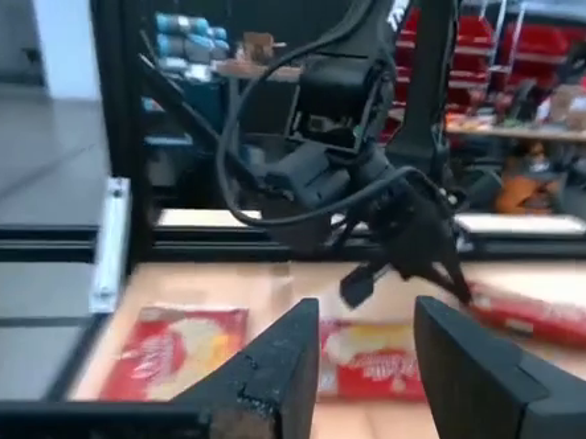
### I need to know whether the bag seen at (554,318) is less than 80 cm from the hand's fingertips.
yes

